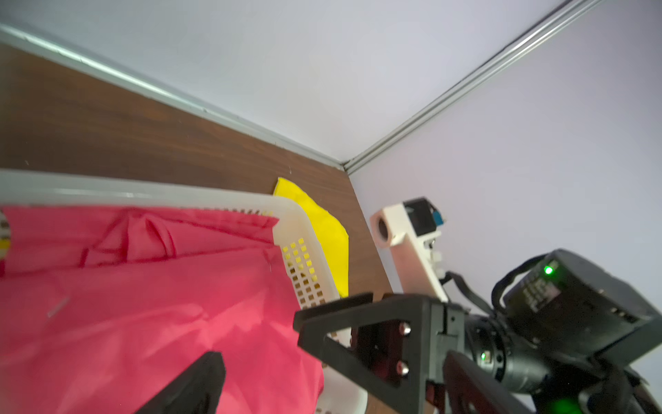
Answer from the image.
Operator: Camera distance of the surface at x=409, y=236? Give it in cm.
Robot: 18.9
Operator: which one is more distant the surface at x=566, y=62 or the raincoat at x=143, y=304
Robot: surface at x=566, y=62
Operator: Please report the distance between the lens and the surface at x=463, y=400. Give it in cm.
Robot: 7.7
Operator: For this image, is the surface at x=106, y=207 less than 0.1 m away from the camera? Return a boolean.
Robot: False
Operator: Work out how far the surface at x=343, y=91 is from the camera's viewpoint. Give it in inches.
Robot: 19.7
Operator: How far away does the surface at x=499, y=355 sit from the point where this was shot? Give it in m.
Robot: 0.174
